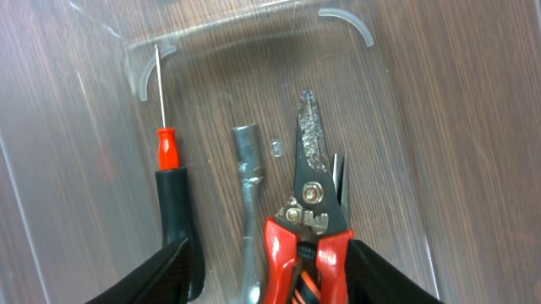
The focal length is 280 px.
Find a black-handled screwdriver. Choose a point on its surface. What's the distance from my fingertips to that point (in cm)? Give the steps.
Where the fingertips would meet: at (267, 251), depth ~ 9.5 cm
Black-handled screwdriver: at (172, 176), depth ~ 15.2 cm
Forward = object depth - fingertip depth = 15.2 - 9.5 = 5.7 cm
Right of the fingertips ~ -5.3 cm
Down from the fingertips ~ -2.1 cm
Total distance = sqrt(forward**2 + right**2 + down**2) = sqrt(5.7**2 + (-5.3)**2 + (-2.1)**2) = 8.1 cm
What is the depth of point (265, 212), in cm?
17.1
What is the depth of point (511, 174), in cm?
17.5
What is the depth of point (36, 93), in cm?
16.4
